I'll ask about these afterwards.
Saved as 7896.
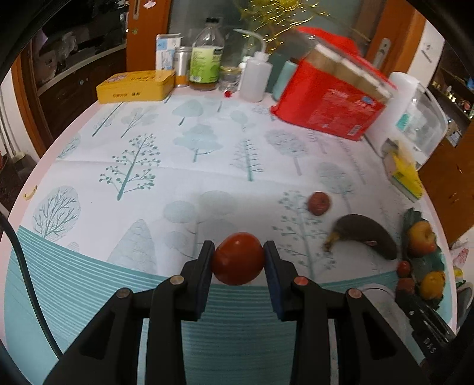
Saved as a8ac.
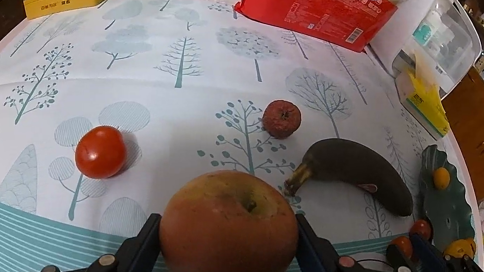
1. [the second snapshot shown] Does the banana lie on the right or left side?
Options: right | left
right
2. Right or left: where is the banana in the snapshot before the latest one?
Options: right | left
right
